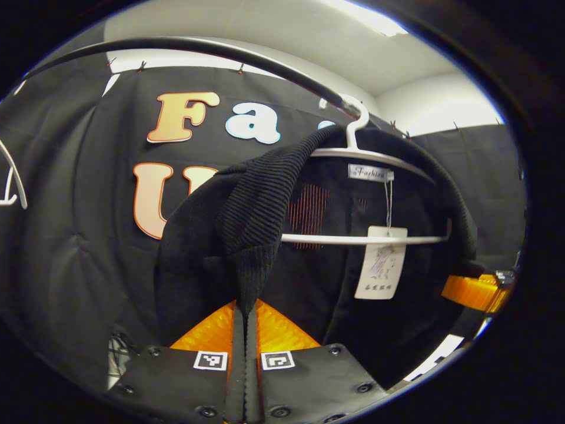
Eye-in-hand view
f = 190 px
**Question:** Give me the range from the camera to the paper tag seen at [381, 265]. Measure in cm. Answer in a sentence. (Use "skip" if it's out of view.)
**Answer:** I'd estimate 17.6 cm.

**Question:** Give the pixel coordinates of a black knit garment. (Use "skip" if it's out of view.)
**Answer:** [251, 218]

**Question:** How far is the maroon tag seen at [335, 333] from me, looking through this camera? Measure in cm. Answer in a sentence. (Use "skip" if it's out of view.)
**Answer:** skip

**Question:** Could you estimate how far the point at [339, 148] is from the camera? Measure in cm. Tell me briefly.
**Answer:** About 17.8 cm.

